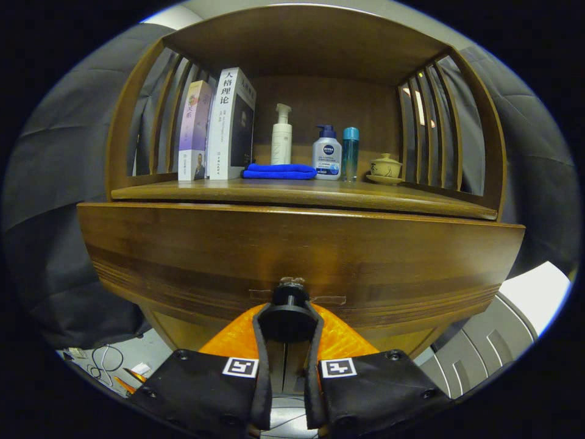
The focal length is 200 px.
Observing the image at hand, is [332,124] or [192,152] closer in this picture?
[192,152]

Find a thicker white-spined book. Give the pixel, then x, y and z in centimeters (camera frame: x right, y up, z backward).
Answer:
(230, 125), at (-10.7, 18.9, -30.0)

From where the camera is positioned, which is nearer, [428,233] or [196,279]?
[428,233]

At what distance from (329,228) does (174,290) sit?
163 millimetres

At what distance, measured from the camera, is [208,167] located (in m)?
0.36

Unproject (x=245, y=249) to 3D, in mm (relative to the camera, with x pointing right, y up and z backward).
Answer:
(-34, -25, -143)

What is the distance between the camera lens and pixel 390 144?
47.0 centimetres

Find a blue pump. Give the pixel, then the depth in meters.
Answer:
[326,153], 0.393 meters

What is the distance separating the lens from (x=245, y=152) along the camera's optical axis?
40.5cm

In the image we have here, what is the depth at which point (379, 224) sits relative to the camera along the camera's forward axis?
0.432ft

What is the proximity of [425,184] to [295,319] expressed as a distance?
0.40m

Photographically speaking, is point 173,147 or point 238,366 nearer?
point 238,366

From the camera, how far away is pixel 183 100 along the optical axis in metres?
0.30

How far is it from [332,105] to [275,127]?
0.20 m

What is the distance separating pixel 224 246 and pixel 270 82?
569 millimetres

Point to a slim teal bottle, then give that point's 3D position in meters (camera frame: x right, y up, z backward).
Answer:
(350,153), at (0.126, 0.165, -0.403)

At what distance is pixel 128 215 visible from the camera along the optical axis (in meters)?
0.15

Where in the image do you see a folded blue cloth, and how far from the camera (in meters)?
[279,171], 0.362 meters

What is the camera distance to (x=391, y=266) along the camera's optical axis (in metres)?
0.14

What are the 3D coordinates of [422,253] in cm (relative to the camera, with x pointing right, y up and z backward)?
(10.7, -3.1, -13.7)

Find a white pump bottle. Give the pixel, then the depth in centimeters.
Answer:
[281, 135], 39.5 centimeters

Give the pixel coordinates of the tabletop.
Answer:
(300, 194)

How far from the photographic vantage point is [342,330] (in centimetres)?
9.6
